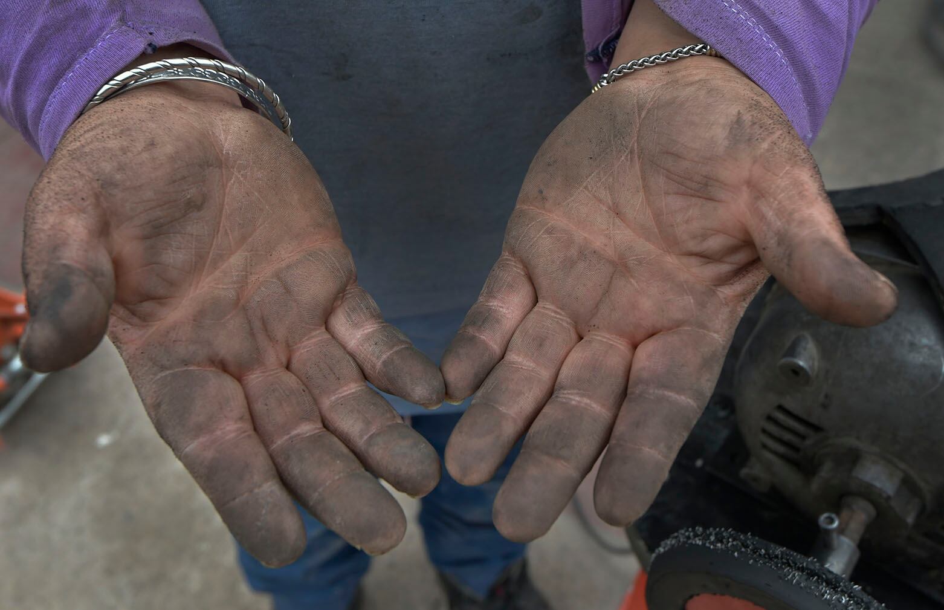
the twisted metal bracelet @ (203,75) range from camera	37.6 centimetres
